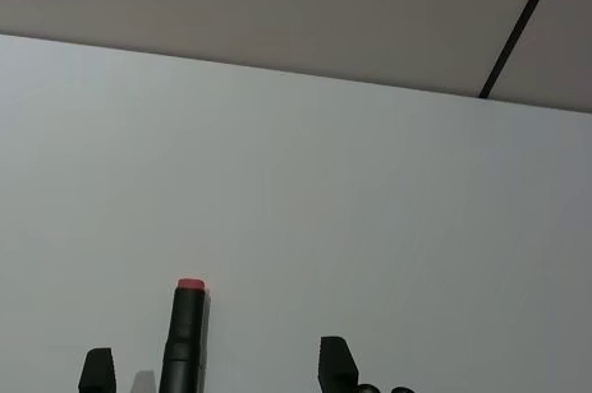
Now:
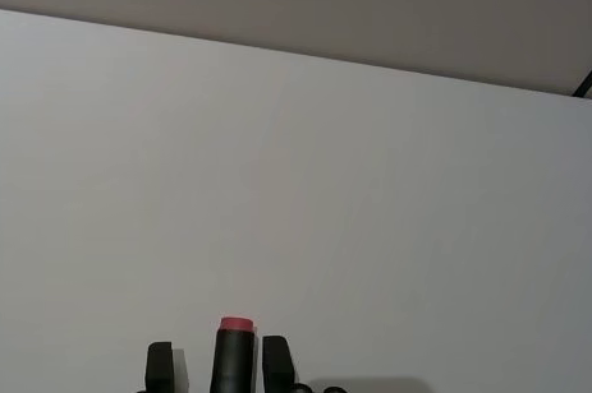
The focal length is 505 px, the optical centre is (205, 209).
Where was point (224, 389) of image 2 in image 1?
[182, 333]
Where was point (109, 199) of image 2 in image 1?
[90, 189]
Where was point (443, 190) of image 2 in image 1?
[369, 175]
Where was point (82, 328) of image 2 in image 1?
[68, 294]
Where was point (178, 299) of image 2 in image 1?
[148, 268]
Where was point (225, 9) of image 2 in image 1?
[189, 29]
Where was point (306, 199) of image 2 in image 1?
[256, 185]
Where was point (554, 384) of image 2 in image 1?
[452, 325]
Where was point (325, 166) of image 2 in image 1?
[272, 158]
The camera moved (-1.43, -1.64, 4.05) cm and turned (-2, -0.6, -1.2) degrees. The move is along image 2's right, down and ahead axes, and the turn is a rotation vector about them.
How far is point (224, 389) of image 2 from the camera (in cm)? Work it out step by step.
Same point in image 1: (182, 333)
Lens distortion: small
Corrected for the turn = (182, 333) rotated by (2, 0.6, 1.2) degrees = (185, 314)
Parallax in y = 314 - 389 = -75 px
Pixels from centre = 314 - 209 = 105 px
Depth = (focal length * move down - pixels from centre * move ahead) / parallax = (505 * (-1.64) - 105 * 4.05) / (-75) = (-828.2 - 425.25) / (-75) = -1253.45 / (-75) = 16.7 cm
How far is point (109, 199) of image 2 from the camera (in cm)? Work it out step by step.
Same point in image 1: (90, 189)
Lens distortion: small
Corrected for the turn = (90, 189) rotated by (2, 0.6, 1.2) degrees = (96, 169)
Parallax in y = 169 - 199 = -30 px
Pixels from centre = 169 - 209 = -40 px
Depth = (focal length * move down - pixels from centre * move ahead) / parallax = (505 * (-1.64) - (-40) * 4.05) / (-30) = (-828.2 - (-162)) / (-30) = -666.2 / (-30) = 22.2 cm
